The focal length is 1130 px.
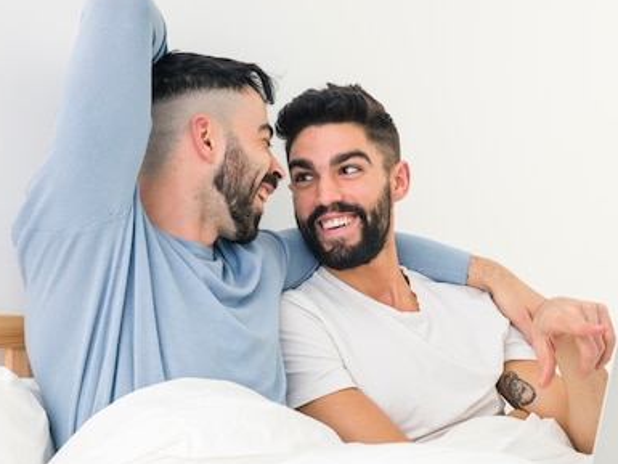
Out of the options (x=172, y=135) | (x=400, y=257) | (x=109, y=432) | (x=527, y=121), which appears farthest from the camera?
(x=527, y=121)

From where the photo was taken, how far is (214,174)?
1.53 m

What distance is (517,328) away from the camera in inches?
71.7

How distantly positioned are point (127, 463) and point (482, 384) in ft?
2.48

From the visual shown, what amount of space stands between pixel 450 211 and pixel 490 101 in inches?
10.5

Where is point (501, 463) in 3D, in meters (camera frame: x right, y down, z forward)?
(0.15, 0.18, 0.86)

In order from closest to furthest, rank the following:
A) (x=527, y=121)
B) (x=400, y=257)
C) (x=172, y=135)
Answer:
(x=172, y=135) < (x=400, y=257) < (x=527, y=121)

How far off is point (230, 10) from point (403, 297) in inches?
21.3

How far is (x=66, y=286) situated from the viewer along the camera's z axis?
1358 millimetres

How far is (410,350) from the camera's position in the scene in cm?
171

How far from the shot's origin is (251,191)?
5.13 feet

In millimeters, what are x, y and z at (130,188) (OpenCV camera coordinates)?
(-216, -53, 1377)

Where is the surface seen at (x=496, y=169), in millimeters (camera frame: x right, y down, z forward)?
(392, -131, 2358)

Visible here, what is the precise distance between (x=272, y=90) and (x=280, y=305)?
0.32m

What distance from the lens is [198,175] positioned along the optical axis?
1.53 metres

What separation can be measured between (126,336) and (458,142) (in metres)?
1.08

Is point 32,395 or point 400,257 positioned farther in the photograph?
point 400,257

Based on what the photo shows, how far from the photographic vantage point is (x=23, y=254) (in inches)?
54.4

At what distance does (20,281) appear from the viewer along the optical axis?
1.51 m

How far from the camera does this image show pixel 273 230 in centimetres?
190

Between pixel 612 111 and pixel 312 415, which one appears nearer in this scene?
pixel 312 415

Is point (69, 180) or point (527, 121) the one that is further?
point (527, 121)

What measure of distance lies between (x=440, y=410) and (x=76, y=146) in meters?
0.70
